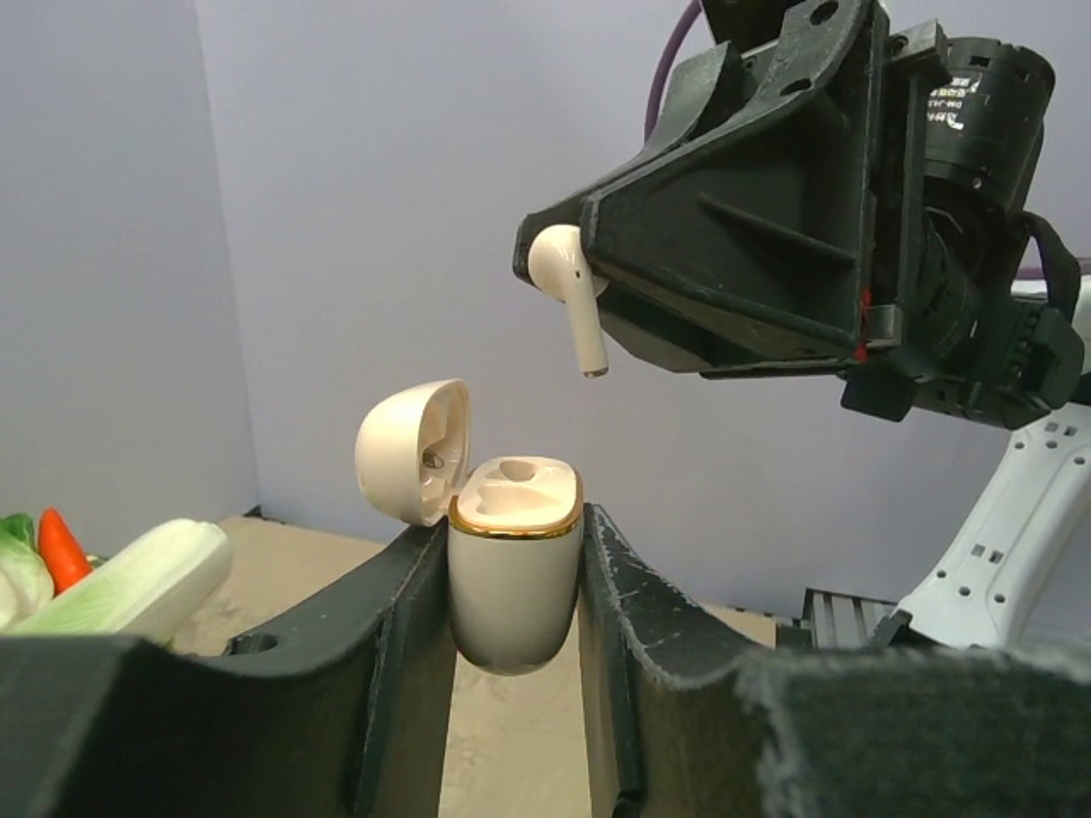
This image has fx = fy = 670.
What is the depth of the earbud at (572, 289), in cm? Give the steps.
True span ≈ 2.9 cm
Edges: (543, 230), (608, 360)
Span in pixels = sqrt((608 - 543)^2 + (360 - 230)^2) = 145 px
Distance = focal length * true span / span in pixels = 670 * 2.9 / 145 = 13.4 cm
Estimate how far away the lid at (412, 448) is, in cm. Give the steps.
True span ≈ 2.3 cm
Edges: (412, 387), (412, 524)
Span in pixels = 524 - 387 = 137 px
Distance = focal length * true span / span in pixels = 670 * 2.3 / 137 = 11.2 cm
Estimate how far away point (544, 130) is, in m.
0.669
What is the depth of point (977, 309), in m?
0.255
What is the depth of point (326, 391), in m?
0.850
